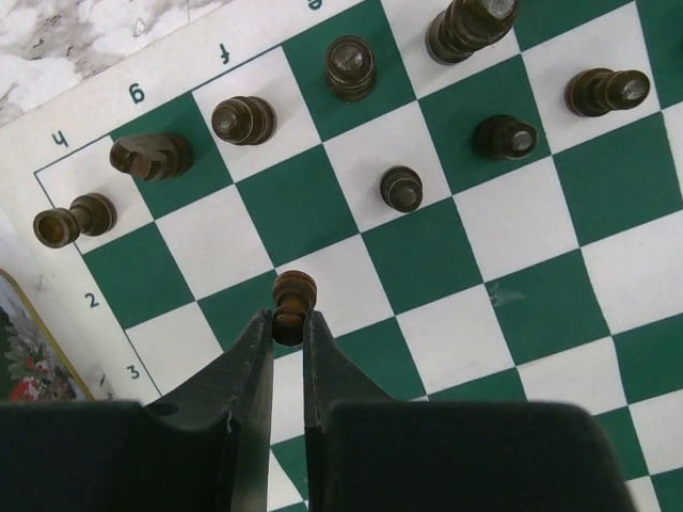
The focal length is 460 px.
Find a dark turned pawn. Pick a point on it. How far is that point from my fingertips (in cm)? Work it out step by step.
Where the fingertips would meet: pixel (290, 320), depth ~ 14.9 cm
Dark turned pawn: pixel (90, 218), depth ~ 17.5 cm
Ahead = object depth - fingertip depth = 17.5 - 14.9 = 2.6 cm
Right of the fingertips ~ -7.8 cm
Down from the fingertips ~ -3.5 cm
Distance = sqrt(ahead**2 + right**2 + down**2) = sqrt(2.6**2 + (-7.8)**2 + (-3.5)**2) = 8.9 cm
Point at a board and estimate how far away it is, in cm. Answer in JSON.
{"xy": [561, 285], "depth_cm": 17.7}
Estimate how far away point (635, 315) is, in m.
0.177
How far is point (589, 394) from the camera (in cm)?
18.9
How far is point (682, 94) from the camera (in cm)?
15.4
